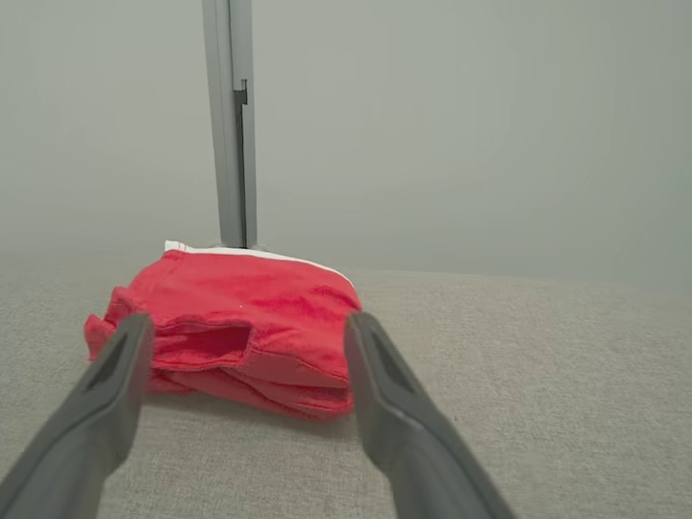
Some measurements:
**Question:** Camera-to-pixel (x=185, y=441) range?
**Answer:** 23.2cm

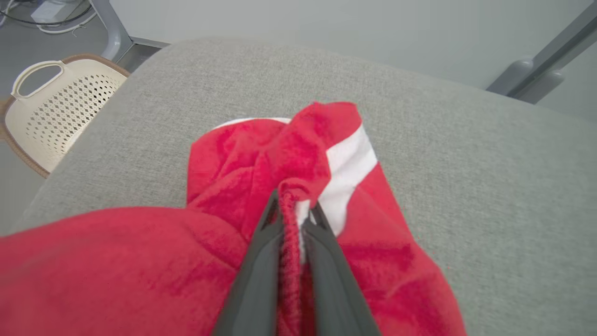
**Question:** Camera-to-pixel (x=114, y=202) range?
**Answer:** 14.0cm

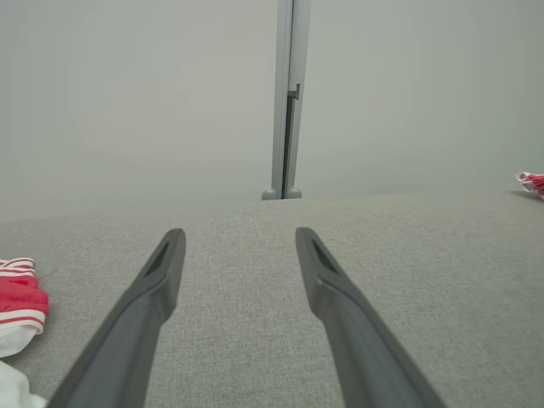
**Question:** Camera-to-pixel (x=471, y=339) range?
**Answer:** 21.1cm

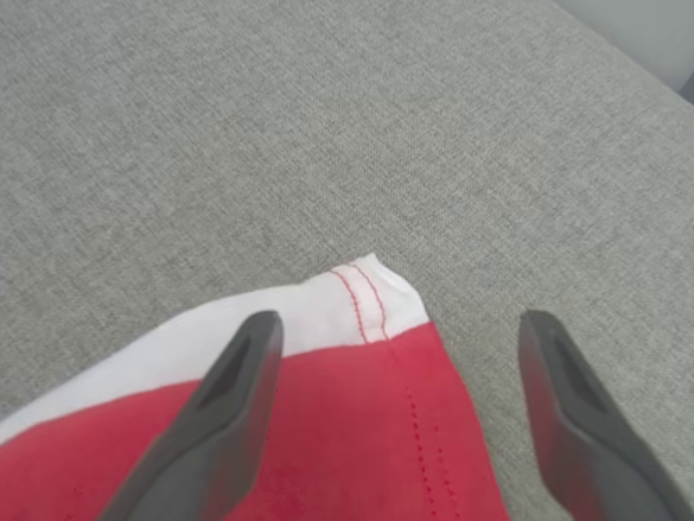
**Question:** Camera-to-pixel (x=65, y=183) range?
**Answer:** 17.1cm

